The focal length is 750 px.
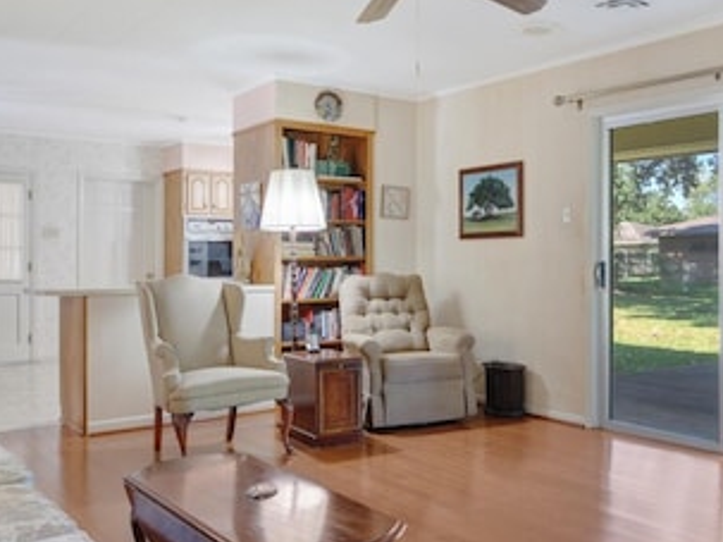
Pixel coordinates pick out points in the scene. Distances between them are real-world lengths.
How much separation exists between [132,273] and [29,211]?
132 centimetres

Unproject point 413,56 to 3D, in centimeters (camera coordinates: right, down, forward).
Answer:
(38, -149, 518)

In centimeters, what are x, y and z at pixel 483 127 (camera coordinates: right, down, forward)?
(99, -114, 589)

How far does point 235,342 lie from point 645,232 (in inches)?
111

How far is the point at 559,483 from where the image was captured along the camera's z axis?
3.79 m

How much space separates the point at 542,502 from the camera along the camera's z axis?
3502 mm

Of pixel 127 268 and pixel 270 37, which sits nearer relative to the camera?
pixel 270 37

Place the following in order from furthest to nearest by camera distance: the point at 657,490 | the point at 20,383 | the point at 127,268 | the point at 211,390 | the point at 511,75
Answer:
the point at 127,268 > the point at 20,383 > the point at 511,75 > the point at 211,390 > the point at 657,490

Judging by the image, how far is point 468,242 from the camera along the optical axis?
237 inches

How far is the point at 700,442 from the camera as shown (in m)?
4.38

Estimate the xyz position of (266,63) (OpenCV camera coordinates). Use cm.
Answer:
(-66, -149, 549)

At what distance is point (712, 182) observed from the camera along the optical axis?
172 inches

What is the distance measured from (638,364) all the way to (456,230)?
1904mm

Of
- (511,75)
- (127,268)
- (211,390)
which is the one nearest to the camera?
(211,390)

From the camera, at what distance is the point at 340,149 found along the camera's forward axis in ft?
20.6

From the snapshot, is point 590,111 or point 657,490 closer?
point 657,490

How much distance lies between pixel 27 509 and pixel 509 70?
14.6ft

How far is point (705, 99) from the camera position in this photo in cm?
433

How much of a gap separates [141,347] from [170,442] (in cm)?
79

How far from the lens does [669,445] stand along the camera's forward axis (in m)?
4.48

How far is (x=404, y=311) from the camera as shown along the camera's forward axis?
222 inches

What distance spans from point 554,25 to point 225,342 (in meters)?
2.90
